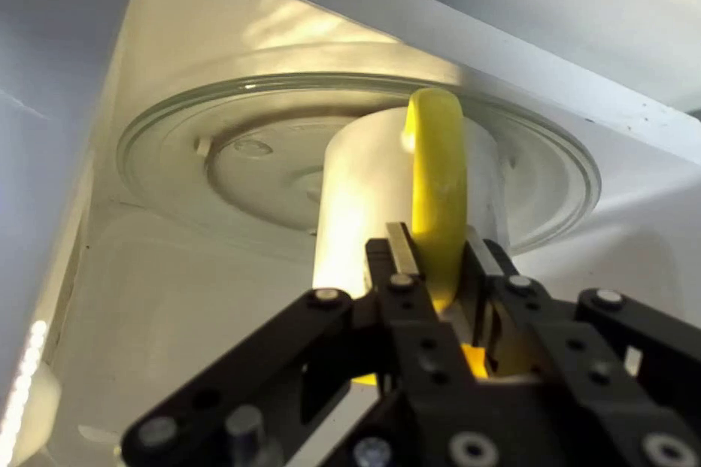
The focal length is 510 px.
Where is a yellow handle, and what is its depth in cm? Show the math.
Pixel: (435, 112)
Edge pixels: (430, 88), (446, 306)
Span in pixels = sqrt((446 - 430)^2 + (306 - 88)^2) = 219 px
Physical span ≈ 7.2 cm
Depth = focal length * physical span / span in pixels = 510 * 7.2 / 219 = 16.8 cm
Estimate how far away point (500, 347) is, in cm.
12.4
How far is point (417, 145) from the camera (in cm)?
16.4
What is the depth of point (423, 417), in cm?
7.6
